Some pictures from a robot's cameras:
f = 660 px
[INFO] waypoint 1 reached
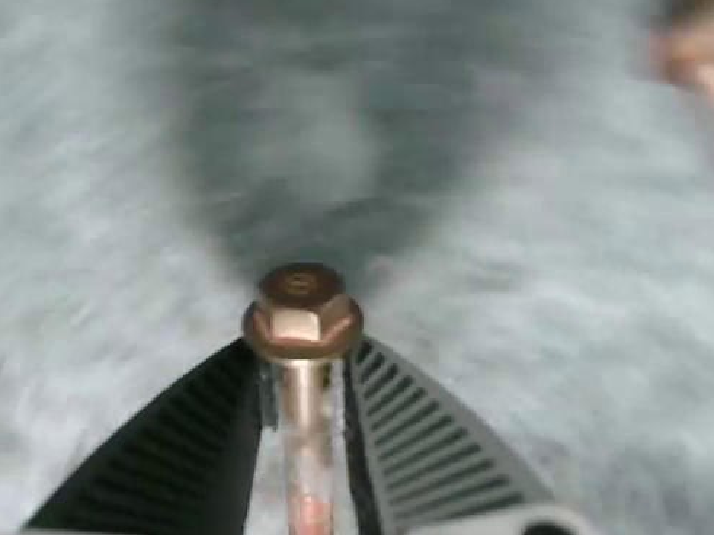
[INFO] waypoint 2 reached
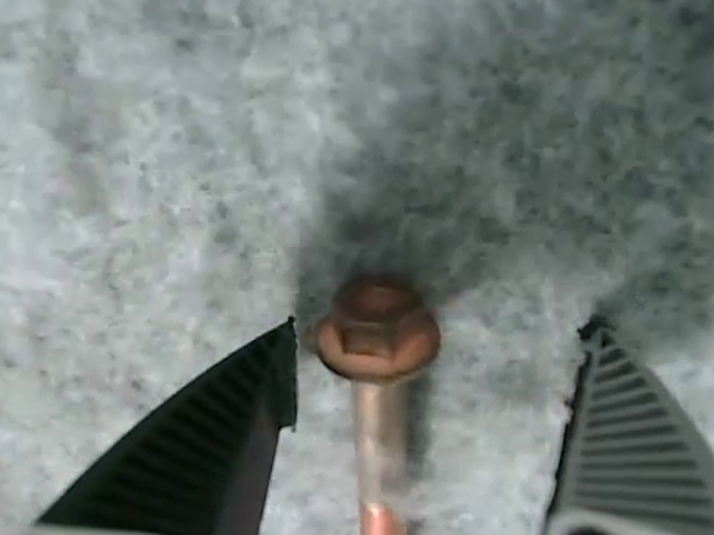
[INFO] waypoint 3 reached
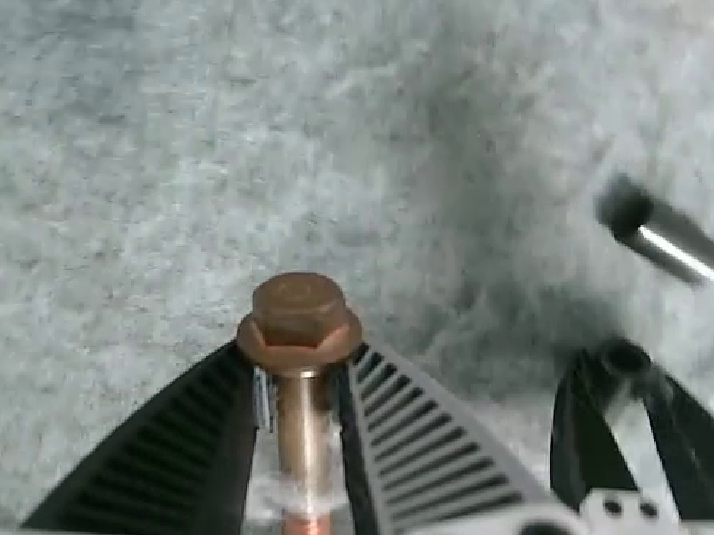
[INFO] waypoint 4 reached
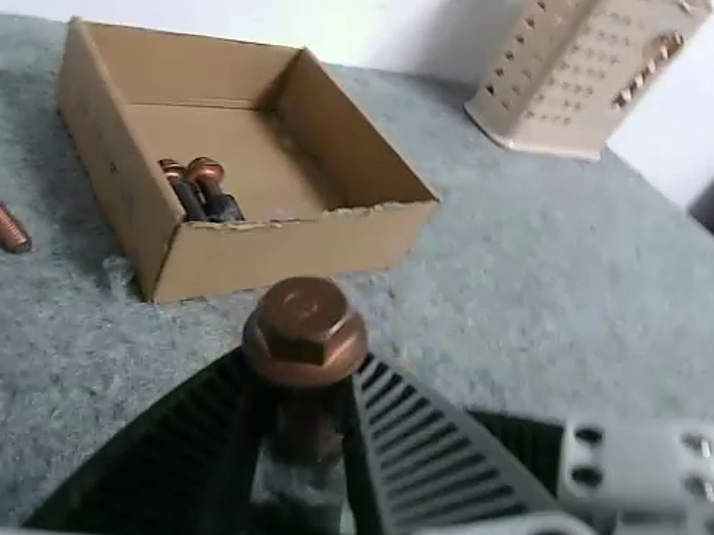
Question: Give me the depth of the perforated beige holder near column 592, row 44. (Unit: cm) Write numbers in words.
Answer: Fifty-three centimetres.

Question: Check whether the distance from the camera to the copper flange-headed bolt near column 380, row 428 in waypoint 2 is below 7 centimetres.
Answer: No.

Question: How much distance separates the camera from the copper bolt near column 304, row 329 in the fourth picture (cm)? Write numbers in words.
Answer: Eleven centimetres.

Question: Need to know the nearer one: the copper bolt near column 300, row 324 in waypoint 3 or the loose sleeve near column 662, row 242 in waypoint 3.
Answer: The copper bolt.

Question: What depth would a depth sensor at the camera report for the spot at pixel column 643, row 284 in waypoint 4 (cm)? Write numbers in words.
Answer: Fifty centimetres.

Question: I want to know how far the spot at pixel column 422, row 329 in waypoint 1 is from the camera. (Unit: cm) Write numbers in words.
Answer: Thirteen centimetres.

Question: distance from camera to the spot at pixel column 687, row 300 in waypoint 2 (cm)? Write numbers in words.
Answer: Eleven centimetres.

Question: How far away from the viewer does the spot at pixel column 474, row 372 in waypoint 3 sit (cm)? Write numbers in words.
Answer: Twenty-five centimetres.

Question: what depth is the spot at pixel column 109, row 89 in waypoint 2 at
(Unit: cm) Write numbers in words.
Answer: Ten centimetres.

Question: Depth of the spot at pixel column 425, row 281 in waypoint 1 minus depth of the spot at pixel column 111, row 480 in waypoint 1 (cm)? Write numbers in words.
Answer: Four centimetres.

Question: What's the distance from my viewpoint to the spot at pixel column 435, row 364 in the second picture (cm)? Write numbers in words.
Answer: Twelve centimetres.

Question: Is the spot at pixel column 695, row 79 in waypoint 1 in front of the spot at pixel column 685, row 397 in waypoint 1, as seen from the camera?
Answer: Yes.

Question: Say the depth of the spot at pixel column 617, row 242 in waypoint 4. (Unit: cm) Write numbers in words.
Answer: Fifty-four centimetres.

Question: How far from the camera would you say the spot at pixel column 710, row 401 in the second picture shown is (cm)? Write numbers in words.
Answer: Twelve centimetres.

